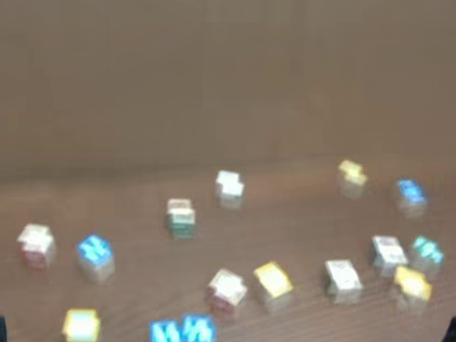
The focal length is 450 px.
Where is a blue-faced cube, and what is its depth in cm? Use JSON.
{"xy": [95, 248], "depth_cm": 56.3}
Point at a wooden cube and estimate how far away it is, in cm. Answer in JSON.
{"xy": [36, 242], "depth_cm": 55.3}
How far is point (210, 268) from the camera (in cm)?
57.7
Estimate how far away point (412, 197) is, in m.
0.674
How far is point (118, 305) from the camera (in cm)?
52.2
